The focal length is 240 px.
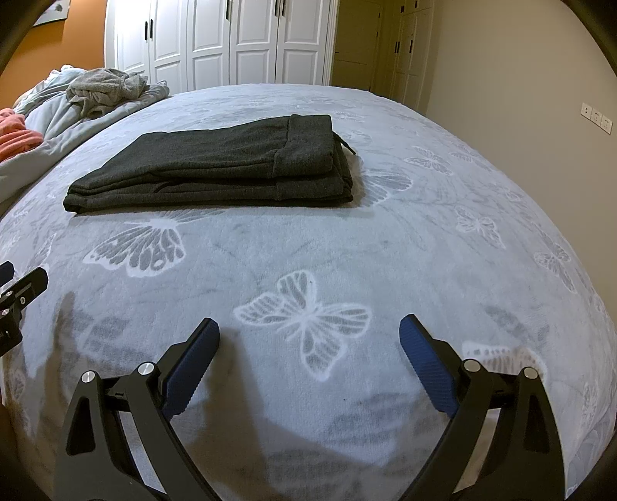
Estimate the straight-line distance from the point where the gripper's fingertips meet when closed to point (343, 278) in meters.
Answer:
0.031

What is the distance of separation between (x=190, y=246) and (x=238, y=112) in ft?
1.532

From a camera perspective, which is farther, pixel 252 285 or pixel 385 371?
pixel 252 285

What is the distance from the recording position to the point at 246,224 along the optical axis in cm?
17.3

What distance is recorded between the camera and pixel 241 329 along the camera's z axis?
0.113m

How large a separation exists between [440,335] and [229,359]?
112mm

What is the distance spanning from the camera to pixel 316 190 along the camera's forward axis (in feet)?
0.607

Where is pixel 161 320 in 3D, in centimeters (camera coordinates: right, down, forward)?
(-8.2, 3.8, 11.0)

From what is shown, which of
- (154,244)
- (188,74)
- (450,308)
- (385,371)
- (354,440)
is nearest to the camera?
(354,440)

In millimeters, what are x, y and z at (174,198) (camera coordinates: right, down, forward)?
(-115, -46, 177)

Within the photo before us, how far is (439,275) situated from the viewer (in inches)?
5.74

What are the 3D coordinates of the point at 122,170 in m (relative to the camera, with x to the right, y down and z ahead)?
(-0.187, -0.081, 0.173)

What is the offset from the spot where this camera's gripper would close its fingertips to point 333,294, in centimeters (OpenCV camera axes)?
(1.3, -1.3, 0.3)

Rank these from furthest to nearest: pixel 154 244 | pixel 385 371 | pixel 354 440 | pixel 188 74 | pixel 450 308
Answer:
pixel 188 74 → pixel 154 244 → pixel 450 308 → pixel 385 371 → pixel 354 440

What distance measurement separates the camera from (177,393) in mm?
63

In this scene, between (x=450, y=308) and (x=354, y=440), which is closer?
(x=354, y=440)

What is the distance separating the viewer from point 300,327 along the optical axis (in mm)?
116

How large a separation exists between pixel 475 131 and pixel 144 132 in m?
2.120

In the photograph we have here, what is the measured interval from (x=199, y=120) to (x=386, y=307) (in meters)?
0.535

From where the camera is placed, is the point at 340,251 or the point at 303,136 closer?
the point at 340,251

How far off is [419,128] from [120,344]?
66.7cm

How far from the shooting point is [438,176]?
0.273 m

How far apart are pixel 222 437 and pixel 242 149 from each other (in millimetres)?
215

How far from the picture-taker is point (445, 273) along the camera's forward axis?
14.7cm

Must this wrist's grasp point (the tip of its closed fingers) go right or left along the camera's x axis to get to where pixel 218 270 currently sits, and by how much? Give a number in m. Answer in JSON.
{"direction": "left", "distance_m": 0.057}

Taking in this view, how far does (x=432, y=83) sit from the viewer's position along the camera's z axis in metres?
1.806

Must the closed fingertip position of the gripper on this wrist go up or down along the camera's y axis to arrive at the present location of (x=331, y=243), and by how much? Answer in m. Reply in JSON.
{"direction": "up", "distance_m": 0.042}
